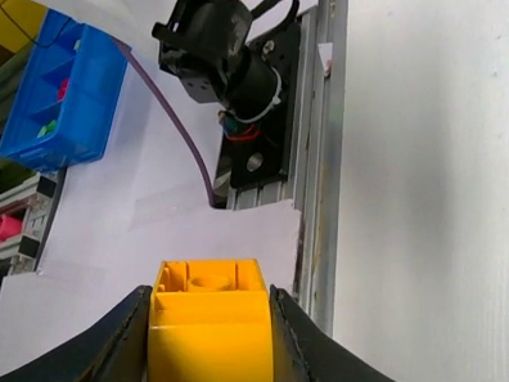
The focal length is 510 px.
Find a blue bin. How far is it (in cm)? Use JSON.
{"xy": [97, 71], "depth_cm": 79.5}
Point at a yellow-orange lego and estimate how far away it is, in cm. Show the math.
Position in the image: (211, 332)
Edge pixels: (150, 329), (270, 325)
Size in pixels = √((270 - 150)² + (329 - 325)²) = 120 px
Real size ≈ 3.0 cm
Depth = focal length × real size / size in pixels = 510 × 3.0 / 120 = 12.8 cm
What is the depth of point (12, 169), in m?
3.054
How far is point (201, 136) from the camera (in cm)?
62.0
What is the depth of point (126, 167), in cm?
72.0
